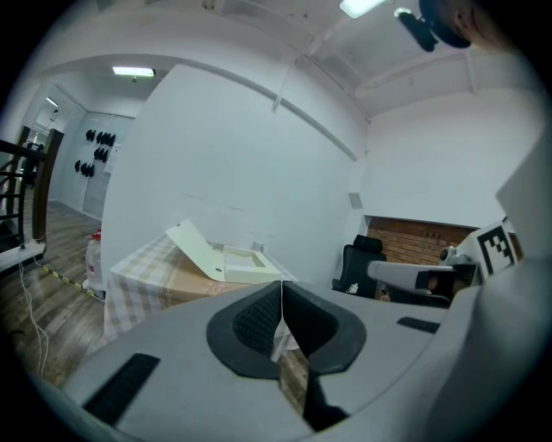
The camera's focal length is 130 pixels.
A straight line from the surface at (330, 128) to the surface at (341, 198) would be 819 mm long.
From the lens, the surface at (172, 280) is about 331 mm away.
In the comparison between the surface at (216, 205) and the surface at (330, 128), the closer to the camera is the surface at (216, 205).
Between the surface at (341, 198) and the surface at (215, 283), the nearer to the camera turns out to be the surface at (215, 283).
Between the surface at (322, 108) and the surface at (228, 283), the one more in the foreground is the surface at (228, 283).
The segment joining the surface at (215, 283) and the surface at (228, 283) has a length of 51 mm.
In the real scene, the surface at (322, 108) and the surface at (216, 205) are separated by 1499 mm, point to point.
